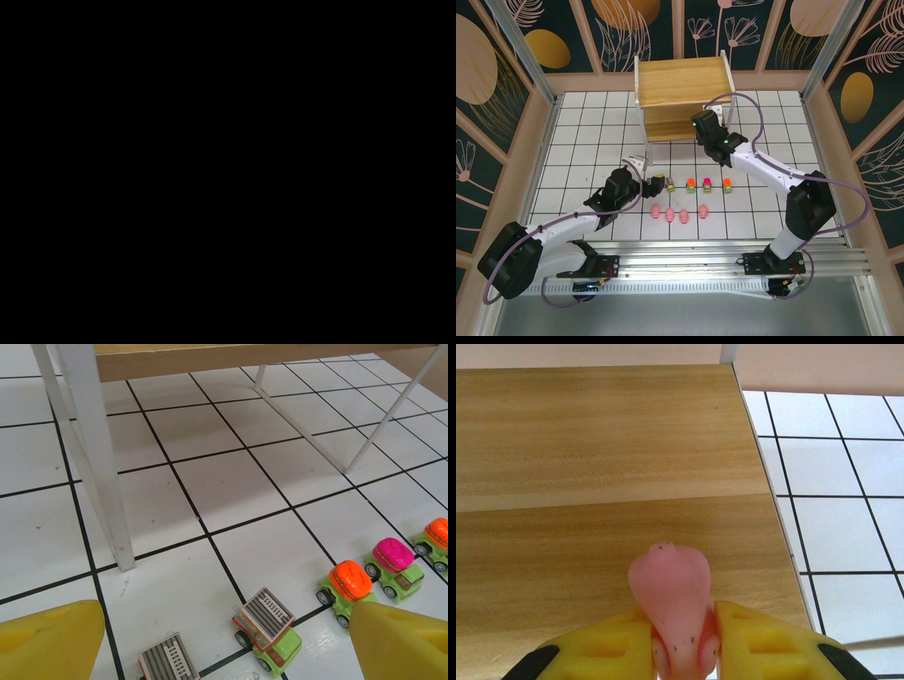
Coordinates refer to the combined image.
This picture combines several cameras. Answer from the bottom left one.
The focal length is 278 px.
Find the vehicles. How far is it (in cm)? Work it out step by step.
Location: (349, 582)
Endpoints: (331, 605), (367, 574)
Size in the image = √((367 - 331)² + (605 - 574)²) = 48 px
True size ≈ 3.9 cm
Distance from the camera = focal length · true size / size in the image = 278 · 3.9 / 48 = 22.6 cm
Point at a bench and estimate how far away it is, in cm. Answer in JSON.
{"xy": [231, 360], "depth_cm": 13.7}
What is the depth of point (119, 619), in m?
0.198
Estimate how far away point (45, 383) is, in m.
0.272
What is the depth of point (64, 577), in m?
0.209
